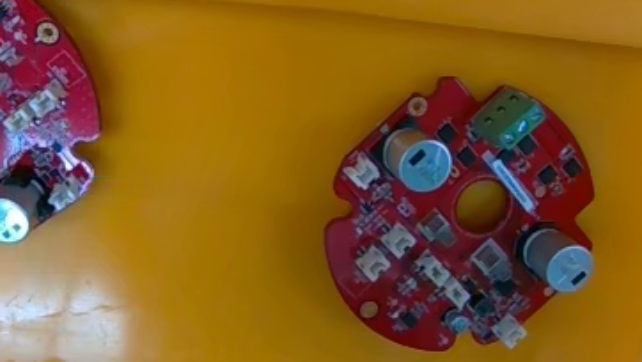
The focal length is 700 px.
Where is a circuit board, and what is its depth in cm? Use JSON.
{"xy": [405, 267], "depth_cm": 22.5}
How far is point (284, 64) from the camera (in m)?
0.215
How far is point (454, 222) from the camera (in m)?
0.225
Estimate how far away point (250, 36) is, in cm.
21.2
